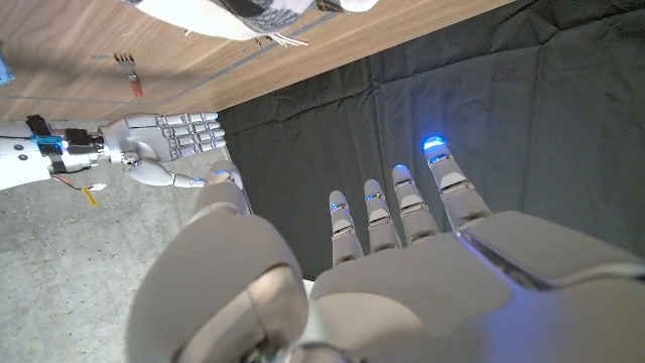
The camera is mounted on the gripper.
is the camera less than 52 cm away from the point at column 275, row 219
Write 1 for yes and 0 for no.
0
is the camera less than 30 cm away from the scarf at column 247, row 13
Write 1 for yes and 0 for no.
1
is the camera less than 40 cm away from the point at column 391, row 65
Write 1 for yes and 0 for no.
0
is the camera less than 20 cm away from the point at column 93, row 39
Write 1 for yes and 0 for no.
0
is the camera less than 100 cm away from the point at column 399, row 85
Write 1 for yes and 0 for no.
1
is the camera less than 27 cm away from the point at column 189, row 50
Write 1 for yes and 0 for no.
0
